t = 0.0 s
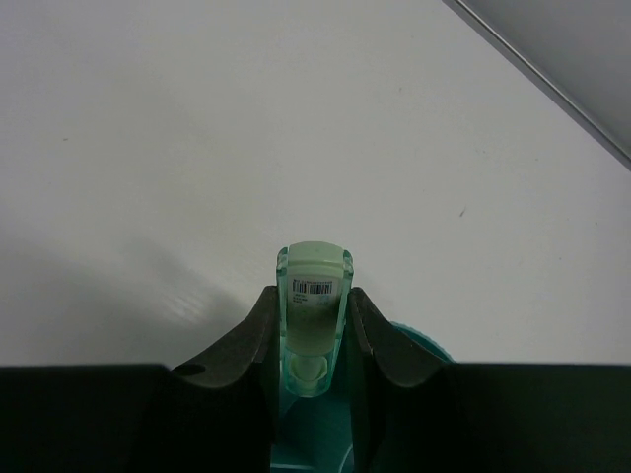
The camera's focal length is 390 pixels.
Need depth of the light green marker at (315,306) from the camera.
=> 14 centimetres
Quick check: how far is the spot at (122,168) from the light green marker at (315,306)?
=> 20 centimetres
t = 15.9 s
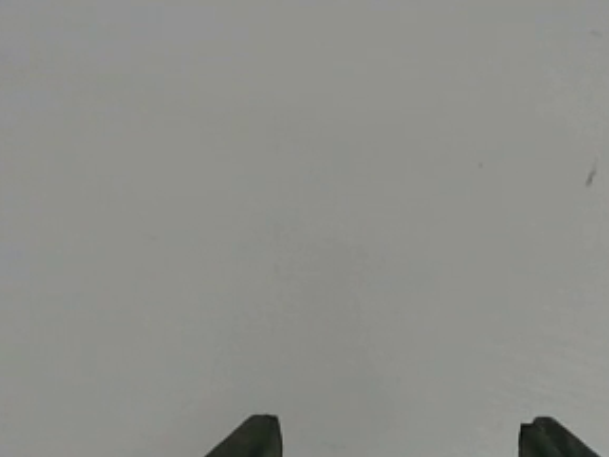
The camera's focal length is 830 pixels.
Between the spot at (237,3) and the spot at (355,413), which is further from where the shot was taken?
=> the spot at (237,3)
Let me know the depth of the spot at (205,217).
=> 35 centimetres
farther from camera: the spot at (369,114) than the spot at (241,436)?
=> yes
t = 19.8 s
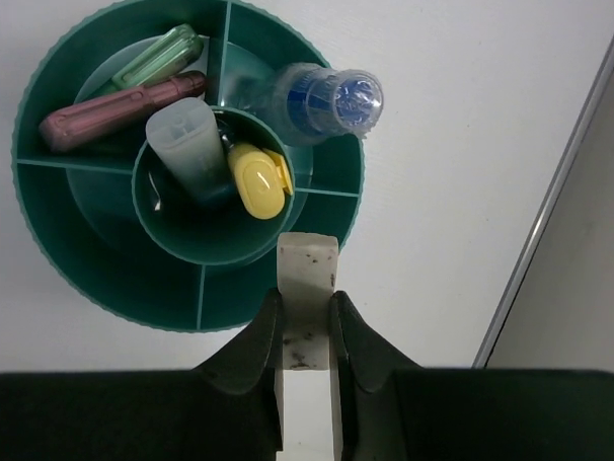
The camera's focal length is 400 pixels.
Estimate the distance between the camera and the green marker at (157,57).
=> 19 centimetres
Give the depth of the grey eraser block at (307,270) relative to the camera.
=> 13 centimetres
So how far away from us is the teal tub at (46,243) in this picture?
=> 16 centimetres
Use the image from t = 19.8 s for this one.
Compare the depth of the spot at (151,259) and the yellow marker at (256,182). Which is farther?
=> the spot at (151,259)
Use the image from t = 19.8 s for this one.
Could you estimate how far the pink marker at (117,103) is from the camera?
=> 18 centimetres
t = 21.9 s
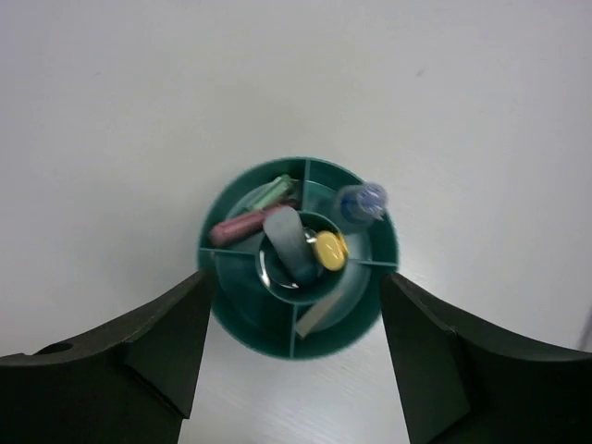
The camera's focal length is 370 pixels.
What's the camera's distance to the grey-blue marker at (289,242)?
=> 24 centimetres
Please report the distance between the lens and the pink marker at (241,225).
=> 28 centimetres
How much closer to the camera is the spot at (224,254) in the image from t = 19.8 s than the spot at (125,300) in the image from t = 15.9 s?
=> 18 centimetres
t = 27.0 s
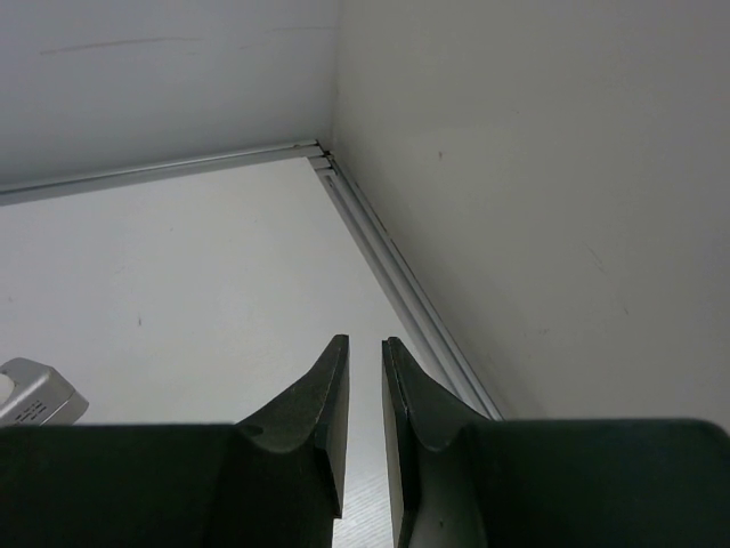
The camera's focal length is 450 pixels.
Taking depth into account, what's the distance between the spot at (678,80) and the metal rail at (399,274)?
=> 38 centimetres
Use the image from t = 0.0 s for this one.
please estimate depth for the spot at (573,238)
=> 42 centimetres
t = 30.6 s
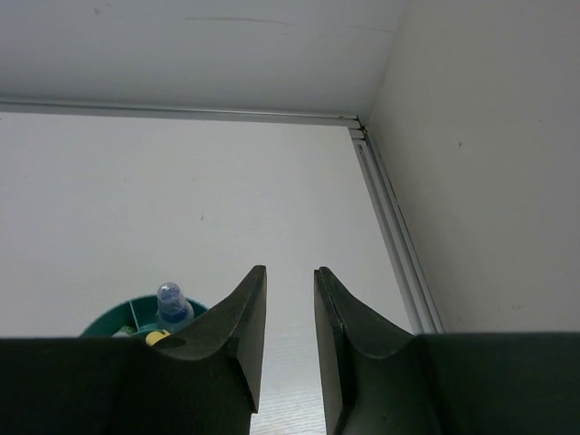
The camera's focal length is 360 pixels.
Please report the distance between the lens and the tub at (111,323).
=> 35 centimetres
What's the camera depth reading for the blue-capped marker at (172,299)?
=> 29 centimetres
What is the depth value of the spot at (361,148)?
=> 71 centimetres
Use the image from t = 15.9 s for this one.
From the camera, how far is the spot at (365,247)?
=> 34 centimetres
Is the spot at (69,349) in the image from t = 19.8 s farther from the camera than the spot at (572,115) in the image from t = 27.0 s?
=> no
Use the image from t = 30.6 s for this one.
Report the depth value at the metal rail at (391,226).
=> 60 centimetres
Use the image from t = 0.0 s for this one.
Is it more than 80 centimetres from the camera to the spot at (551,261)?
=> no
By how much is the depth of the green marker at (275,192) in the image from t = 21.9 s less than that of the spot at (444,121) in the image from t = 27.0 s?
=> 18 centimetres
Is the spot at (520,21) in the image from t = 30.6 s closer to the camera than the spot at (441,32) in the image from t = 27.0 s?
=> yes
